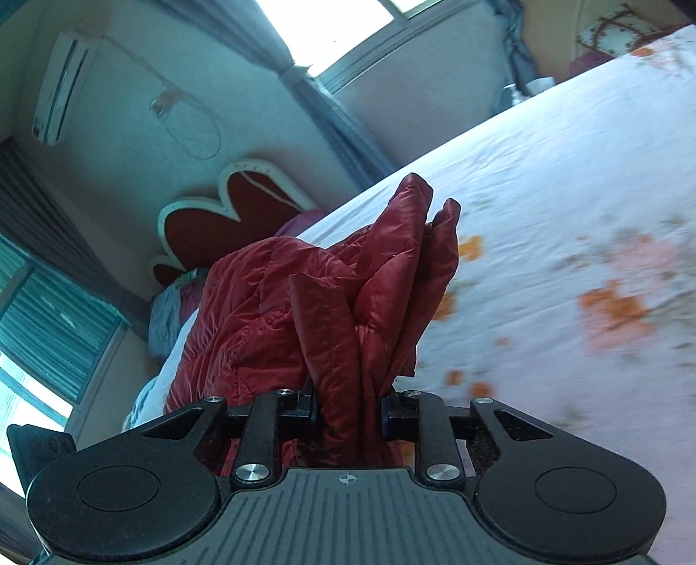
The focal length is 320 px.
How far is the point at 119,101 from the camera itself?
3.740 feet

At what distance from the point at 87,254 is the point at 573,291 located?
7.995ft

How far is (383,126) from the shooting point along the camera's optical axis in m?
1.26

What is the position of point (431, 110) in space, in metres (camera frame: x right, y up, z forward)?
(0.355, 0.817, 1.177)

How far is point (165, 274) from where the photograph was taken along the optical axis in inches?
77.57

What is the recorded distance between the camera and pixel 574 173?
0.826 ft

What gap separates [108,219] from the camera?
5.657ft

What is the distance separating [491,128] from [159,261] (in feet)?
6.90

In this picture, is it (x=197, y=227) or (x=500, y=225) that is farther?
(x=197, y=227)

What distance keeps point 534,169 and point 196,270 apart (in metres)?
1.83

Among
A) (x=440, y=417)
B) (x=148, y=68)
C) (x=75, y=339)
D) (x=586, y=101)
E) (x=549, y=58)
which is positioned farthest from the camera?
(x=75, y=339)

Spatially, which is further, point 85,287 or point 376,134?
point 85,287

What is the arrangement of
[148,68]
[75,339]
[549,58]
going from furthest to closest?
[75,339]
[148,68]
[549,58]

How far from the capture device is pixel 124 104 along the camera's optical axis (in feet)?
3.81

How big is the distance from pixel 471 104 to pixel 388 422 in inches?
56.86

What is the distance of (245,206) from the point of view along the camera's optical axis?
1.56 m

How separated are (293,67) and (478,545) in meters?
1.34

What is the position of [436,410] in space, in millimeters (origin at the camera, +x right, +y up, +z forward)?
(25, -31, 85)

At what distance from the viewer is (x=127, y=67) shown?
100.1cm

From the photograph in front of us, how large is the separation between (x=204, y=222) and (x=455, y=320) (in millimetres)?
1711

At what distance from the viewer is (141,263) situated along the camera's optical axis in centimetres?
196.4

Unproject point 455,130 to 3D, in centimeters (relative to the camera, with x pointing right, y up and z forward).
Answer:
(47.0, 75.0, 121.9)

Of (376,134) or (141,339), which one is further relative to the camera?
(141,339)
